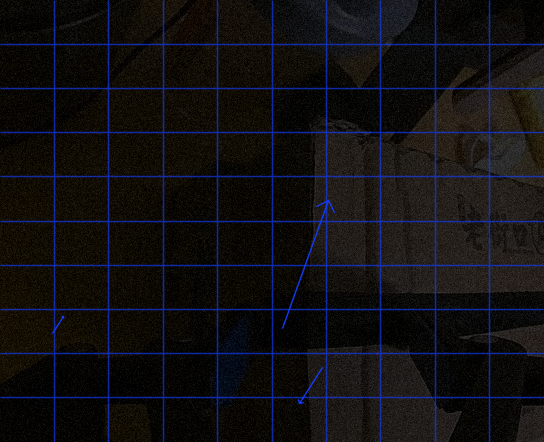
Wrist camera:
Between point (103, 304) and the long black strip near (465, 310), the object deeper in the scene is point (103, 304).
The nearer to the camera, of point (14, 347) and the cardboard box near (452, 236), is the cardboard box near (452, 236).
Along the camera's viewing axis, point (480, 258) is 172 mm out.
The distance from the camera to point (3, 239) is 253 mm.
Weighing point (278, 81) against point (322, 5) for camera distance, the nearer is point (322, 5).
